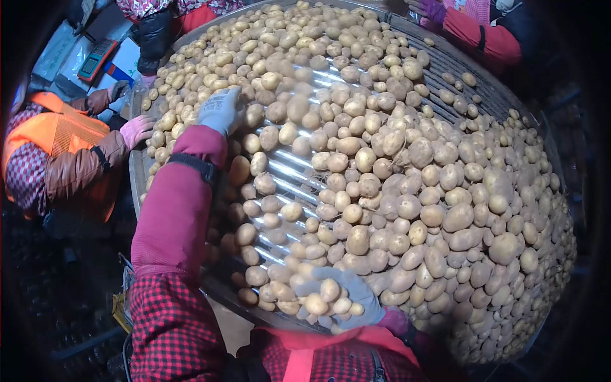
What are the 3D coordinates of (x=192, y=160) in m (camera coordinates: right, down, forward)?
(-0.162, -0.049, 0.260)

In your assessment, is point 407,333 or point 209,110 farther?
point 209,110

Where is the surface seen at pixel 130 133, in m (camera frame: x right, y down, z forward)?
(-0.492, -0.174, 0.387)

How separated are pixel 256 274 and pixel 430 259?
320 millimetres

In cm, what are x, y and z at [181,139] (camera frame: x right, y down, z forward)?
(-19.1, -8.7, 26.4)

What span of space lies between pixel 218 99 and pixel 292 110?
6.08 inches

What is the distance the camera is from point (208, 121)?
0.32m

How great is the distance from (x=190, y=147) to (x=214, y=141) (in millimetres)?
40

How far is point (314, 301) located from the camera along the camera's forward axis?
250 mm

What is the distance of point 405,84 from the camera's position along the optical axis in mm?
389

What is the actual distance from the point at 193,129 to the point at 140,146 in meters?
0.40

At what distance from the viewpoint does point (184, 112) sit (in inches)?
17.06

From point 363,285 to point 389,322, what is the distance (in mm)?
93

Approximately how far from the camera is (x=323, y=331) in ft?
1.23

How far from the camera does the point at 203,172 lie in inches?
10.83

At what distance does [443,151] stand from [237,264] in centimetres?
47.6

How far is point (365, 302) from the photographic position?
0.847ft

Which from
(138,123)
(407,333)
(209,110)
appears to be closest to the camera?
(407,333)

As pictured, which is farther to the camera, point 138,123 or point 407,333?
point 138,123

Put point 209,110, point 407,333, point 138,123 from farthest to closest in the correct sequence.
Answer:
1. point 138,123
2. point 209,110
3. point 407,333

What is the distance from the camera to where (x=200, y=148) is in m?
0.26

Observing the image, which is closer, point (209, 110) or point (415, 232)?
point (415, 232)

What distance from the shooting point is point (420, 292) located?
0.27m
